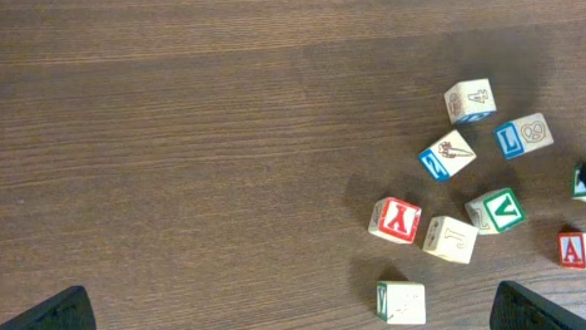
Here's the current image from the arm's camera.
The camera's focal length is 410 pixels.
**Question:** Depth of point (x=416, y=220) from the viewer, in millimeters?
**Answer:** Roughly 331 mm from the viewpoint.

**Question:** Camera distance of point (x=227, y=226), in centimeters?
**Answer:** About 35.1 cm.

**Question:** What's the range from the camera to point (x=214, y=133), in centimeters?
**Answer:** Point (x=214, y=133) sits about 36.8 cm away.

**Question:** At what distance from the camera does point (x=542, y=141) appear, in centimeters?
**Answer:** 35.4 cm from the camera.

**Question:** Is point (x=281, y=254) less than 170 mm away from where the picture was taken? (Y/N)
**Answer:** N.

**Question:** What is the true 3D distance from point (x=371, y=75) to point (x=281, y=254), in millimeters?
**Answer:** My estimate is 188 mm.

